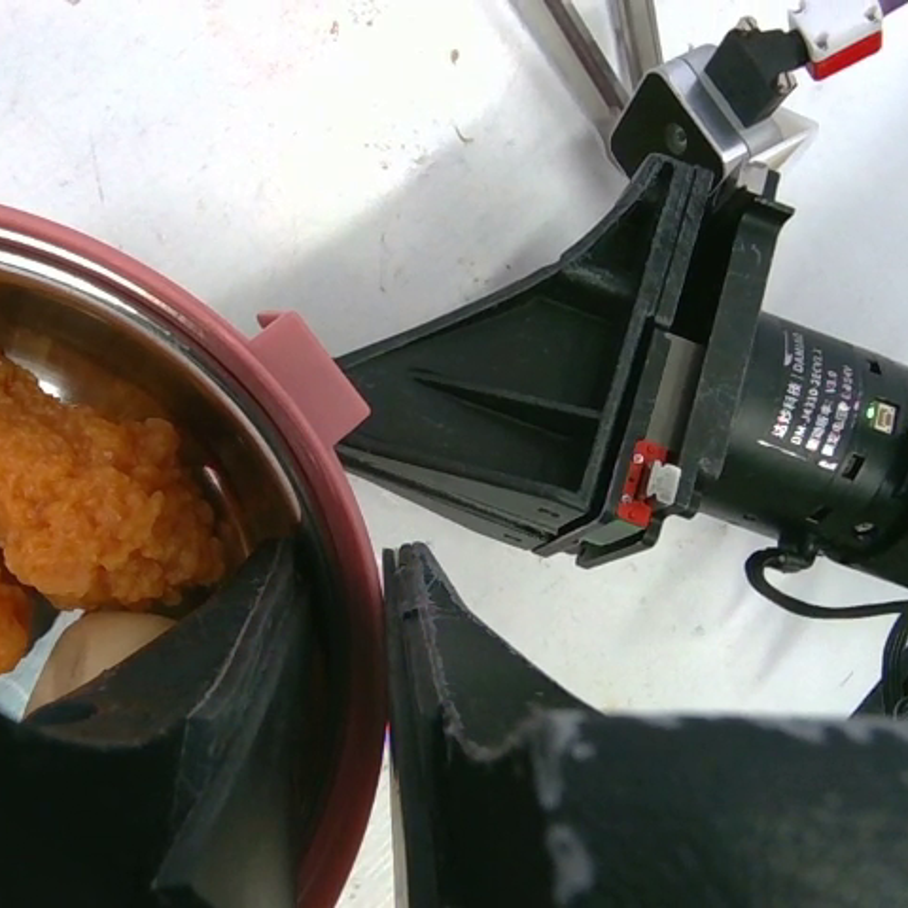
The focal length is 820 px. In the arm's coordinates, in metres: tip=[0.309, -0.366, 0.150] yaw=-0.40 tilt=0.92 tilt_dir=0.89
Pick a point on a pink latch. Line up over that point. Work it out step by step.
Pink latch: pixel (335, 415)
Spot straight below the gripper: (230, 505)
Error right in the image ≈ -0.003 m
Error up in the image ≈ 0.026 m
Image right, in the arm's axes = (cos(yaw), sin(yaw)) = (cos(-0.40), sin(-0.40)) = (0.921, -0.389)
Image up, in the arm's axes = (-sin(yaw), cos(yaw)) = (0.389, 0.921)
Move = error right × image right + error up × image up = -0.003 × (0.921, -0.389) + 0.026 × (0.389, 0.921) = (0.007, 0.025) m
New position = tip + move = (0.309, -0.366) + (0.007, 0.025) = (0.316, -0.341) m
Distance to move = √(0.007² + 0.025²) = 0.026 m
Already lined up (within 0.02 m)? 0.026 ≥ 0.02, so no
